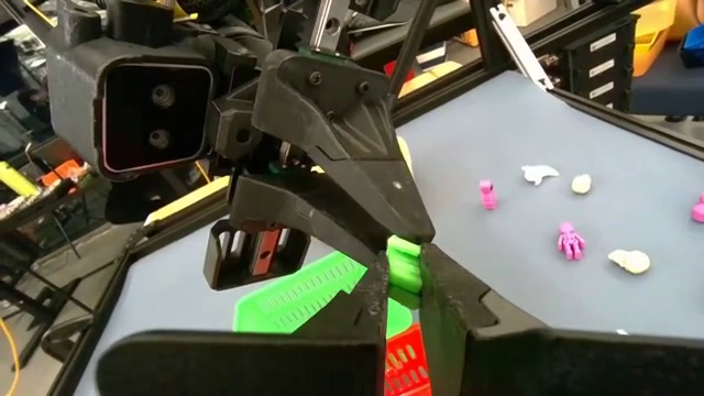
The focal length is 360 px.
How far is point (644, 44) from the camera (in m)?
0.969
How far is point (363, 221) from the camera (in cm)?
13.7
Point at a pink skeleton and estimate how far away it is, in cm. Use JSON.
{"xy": [570, 242], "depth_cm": 29.9}
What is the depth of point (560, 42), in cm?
59.1
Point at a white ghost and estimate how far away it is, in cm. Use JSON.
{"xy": [536, 172], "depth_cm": 38.4}
